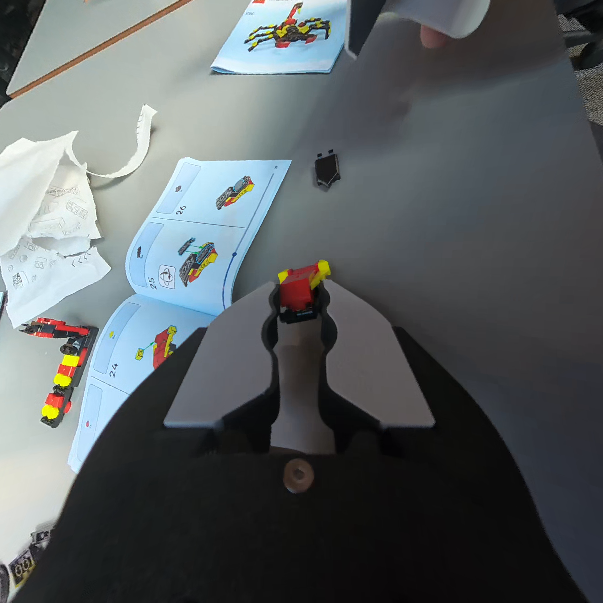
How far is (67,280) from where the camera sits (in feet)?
0.79

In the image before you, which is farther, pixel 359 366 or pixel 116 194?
pixel 116 194

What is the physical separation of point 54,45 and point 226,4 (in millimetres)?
401

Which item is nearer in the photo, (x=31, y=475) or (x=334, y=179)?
(x=334, y=179)

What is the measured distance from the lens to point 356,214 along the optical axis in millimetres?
162

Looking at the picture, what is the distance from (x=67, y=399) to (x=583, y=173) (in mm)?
363

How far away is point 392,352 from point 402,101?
18.1 centimetres

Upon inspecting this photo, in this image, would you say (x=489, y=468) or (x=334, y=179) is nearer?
(x=489, y=468)

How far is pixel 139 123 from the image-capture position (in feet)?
0.84

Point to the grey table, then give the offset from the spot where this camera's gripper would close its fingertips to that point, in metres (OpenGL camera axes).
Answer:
(457, 261), offset (0.084, 0.012, 0.008)

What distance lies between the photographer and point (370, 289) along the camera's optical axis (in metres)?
0.15

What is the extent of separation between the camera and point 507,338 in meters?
0.12

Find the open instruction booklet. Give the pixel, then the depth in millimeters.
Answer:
[202,244], 179 millimeters

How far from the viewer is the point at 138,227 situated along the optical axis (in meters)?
0.23

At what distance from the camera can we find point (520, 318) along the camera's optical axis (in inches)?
4.69

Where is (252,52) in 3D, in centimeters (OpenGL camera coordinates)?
(-4.7, 23.9, -24.2)

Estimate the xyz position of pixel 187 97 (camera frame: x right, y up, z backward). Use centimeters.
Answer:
(-11.9, 21.1, -26.2)

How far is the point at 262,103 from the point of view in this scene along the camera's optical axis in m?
0.22

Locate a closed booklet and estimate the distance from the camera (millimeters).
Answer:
[280,36], 235 millimeters

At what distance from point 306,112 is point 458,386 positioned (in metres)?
0.22
